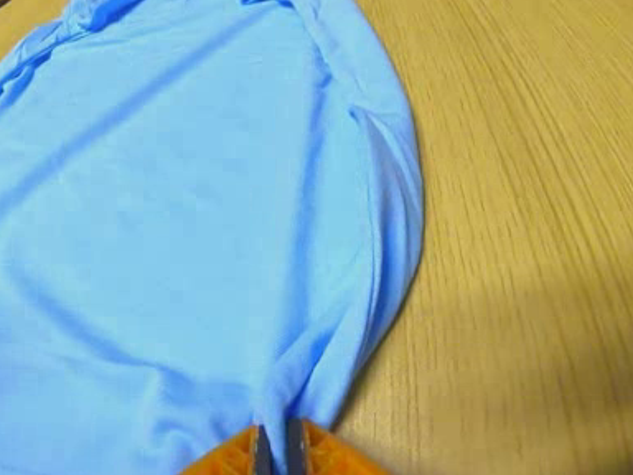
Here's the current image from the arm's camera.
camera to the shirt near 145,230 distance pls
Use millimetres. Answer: 227 mm.
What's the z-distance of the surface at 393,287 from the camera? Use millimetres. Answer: 180 mm.
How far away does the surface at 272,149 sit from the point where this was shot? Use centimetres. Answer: 24.4 cm.
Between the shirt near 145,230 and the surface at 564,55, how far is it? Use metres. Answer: 0.242 m.
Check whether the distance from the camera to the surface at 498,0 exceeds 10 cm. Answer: Yes.
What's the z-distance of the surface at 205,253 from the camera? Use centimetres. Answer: 21.3 cm.
